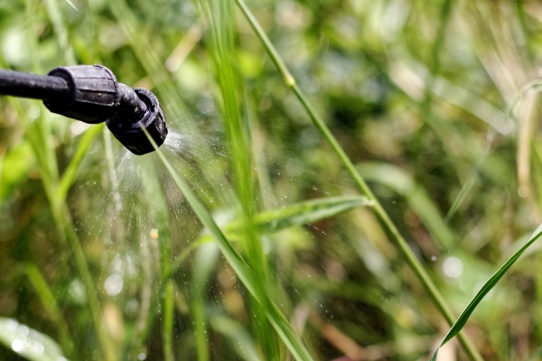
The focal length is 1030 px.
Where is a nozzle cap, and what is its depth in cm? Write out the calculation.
Position in the image: (141, 125)
Opposite edges: (126, 146), (158, 100)
Apparent size = sqrt((158 - 126)**2 + (146 - 100)**2) = 56 px
Real size ~ 2.6 cm
Depth = focal length * real size / apparent size = 1030 * 2.6 / 56 = 47.8 cm
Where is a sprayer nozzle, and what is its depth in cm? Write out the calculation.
Position in the image: (110, 106)
Opposite edges: (49, 73), (167, 135)
Apparent size = sqrt((167 - 49)**2 + (135 - 73)**2) = 133 px
Real size ~ 5.7 cm
Depth = focal length * real size / apparent size = 1030 * 5.7 / 133 = 44.1 cm
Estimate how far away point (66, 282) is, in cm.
78.2
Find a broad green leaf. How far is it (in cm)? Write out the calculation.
Position in the image: (288, 217)
Opposite edges: (178, 257), (364, 198)
Apparent size = sqrt((364 - 178)**2 + (257 - 198)**2) = 195 px
Real size ~ 11.6 cm
Depth = focal length * real size / apparent size = 1030 * 11.6 / 195 = 61.3 cm
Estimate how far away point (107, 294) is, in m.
0.818
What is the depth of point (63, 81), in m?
0.416
